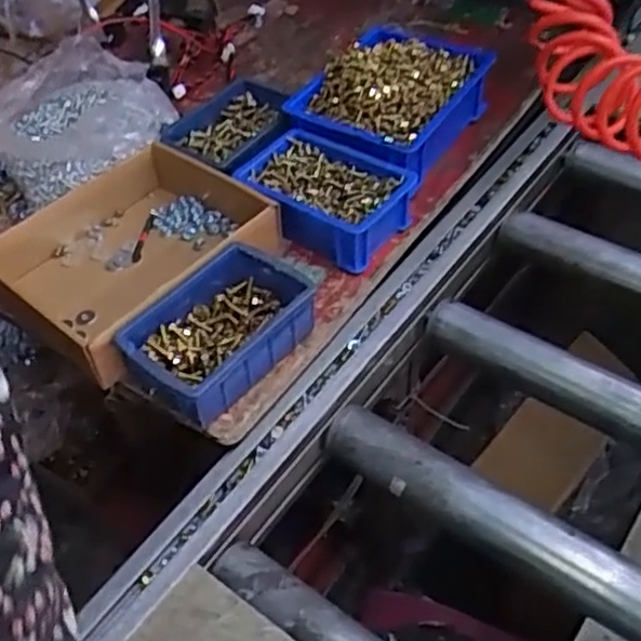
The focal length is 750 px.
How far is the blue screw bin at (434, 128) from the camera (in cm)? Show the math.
Edge pixels: (284, 112), (494, 54)
Physical size ≈ 22.9 cm
Size in pixels = √((494 − 284)² + (112 − 54)²) = 218 px
Distance from the camera = focal length × physical size ÷ size in pixels = 750 × 22.9 ÷ 218 = 78.8 cm
